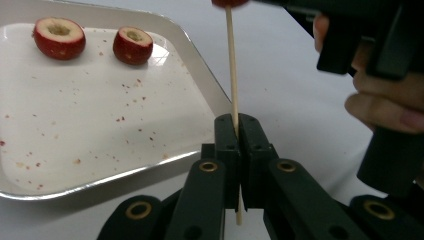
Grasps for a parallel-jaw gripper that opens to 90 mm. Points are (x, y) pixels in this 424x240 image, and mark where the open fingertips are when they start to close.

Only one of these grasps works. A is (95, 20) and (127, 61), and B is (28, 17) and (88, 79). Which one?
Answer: B

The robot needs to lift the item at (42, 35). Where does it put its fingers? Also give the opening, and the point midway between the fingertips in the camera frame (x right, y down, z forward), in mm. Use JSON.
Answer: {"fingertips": [[12, 42], [102, 50]], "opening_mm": 52, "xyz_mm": [-107, -52, 154]}

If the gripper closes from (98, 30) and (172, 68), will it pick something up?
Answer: Yes

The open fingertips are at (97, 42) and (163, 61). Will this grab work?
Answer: Yes

